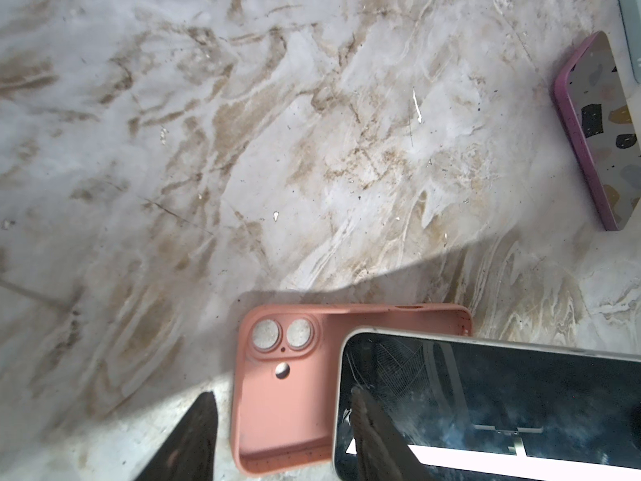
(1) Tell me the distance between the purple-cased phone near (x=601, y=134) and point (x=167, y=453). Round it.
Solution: 0.34 m
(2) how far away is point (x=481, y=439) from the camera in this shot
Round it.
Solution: 0.13 m
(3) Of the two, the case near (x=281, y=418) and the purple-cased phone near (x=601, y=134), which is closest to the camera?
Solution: the case
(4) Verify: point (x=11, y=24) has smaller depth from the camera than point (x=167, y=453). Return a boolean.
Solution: false
